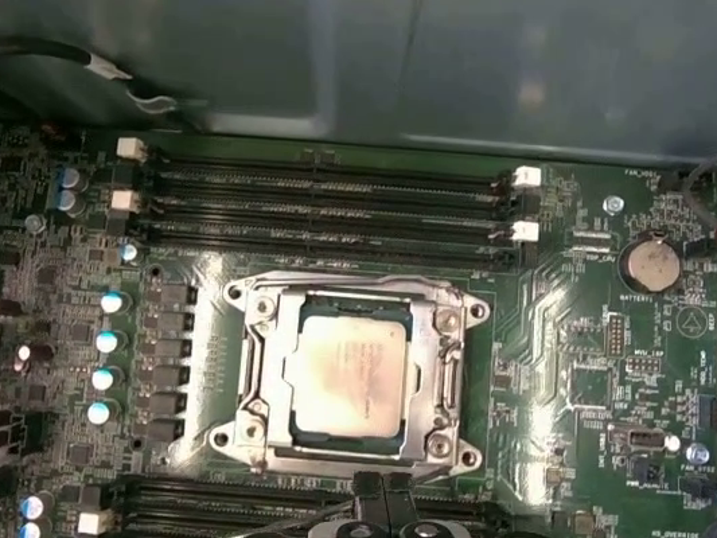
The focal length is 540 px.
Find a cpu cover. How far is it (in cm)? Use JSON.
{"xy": [444, 367], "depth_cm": 19.9}
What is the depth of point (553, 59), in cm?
14.6
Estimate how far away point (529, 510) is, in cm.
20.0
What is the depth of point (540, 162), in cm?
21.3
